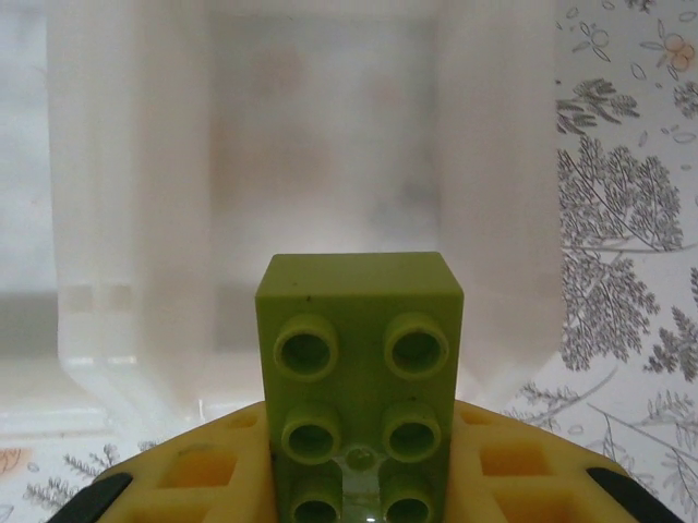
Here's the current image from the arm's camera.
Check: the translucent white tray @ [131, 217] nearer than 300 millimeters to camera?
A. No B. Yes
B

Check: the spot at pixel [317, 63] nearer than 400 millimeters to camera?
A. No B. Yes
B

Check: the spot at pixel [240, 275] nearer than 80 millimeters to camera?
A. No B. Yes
A

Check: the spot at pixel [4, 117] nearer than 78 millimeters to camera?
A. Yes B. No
B

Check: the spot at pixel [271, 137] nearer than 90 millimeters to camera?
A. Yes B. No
B

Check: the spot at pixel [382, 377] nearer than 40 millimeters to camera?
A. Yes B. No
B

